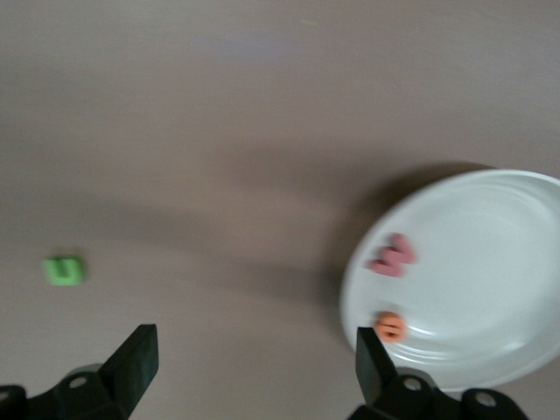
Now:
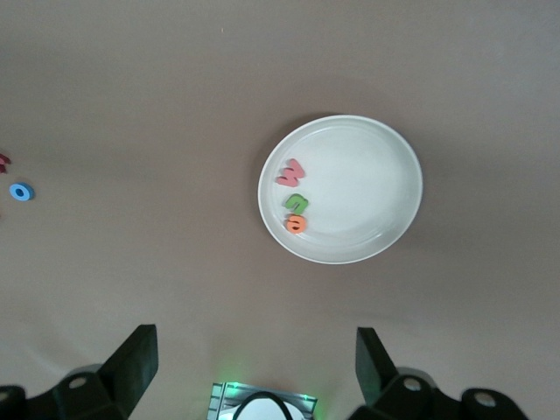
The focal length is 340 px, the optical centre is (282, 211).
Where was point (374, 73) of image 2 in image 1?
[547, 105]
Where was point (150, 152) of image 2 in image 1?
[169, 219]
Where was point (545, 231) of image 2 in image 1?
out of view
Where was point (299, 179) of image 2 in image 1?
[406, 265]
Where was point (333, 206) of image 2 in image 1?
[450, 304]
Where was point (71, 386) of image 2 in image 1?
on the gripper
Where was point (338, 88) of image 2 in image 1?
[485, 128]
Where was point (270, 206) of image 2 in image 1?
[357, 303]
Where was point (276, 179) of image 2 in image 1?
[371, 264]
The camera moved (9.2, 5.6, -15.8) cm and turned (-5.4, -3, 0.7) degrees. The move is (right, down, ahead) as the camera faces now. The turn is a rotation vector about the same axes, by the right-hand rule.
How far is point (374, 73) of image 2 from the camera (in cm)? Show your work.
Same point in image 1: (547, 105)
Lens distortion: small
With the camera's turn undone = (547, 105) rotated by (5.4, 3, -0.7) degrees = (586, 59)
Disparity in x = 586 - 374 = 212 px
Pixels from centre = 586 - 282 = 304 px
Depth = (focal length * move right - pixels from centre * move ahead) / disparity = (340 * 9.2 - 304 * (-15.8)) / 212 = (3128 - (-4803.2)) / 212 = 7931.2 / 212 = 37.4 cm
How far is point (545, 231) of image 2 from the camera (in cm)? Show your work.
Same point in image 1: out of view, so can't triangulate
Depth by eye: about 45.1 cm
